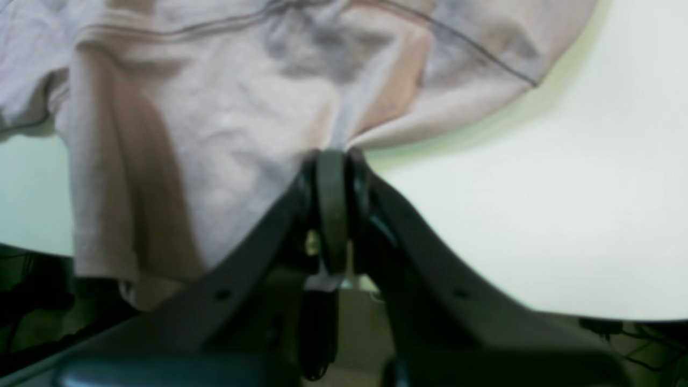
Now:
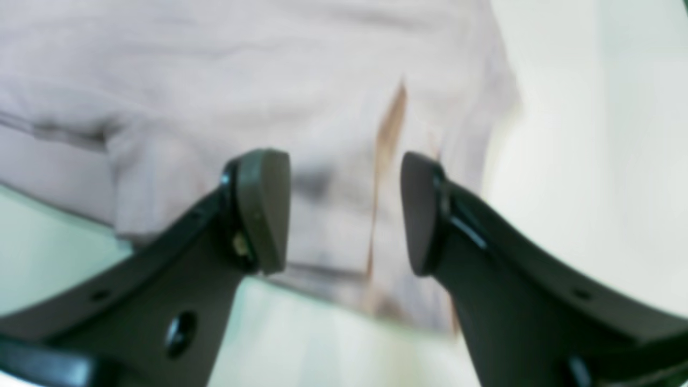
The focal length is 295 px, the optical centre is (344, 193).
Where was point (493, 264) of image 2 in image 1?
on the gripper
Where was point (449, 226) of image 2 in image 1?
on the gripper
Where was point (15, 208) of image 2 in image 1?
out of view
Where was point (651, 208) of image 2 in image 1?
out of view
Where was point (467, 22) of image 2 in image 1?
out of view
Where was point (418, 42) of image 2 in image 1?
out of view
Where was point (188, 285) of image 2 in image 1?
on the gripper
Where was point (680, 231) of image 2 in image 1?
out of view
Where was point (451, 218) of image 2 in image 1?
on the gripper
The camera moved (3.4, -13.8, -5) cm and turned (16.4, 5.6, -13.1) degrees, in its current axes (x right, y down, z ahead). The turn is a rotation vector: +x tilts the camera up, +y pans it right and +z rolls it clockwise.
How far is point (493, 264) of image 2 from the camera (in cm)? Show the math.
Match in image 1: it moves with the camera, so can't triangulate
Depth by eye: about 6.6 cm
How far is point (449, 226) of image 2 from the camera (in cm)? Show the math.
Match in image 1: it moves with the camera, so can't triangulate
Depth by eye: about 8.1 cm
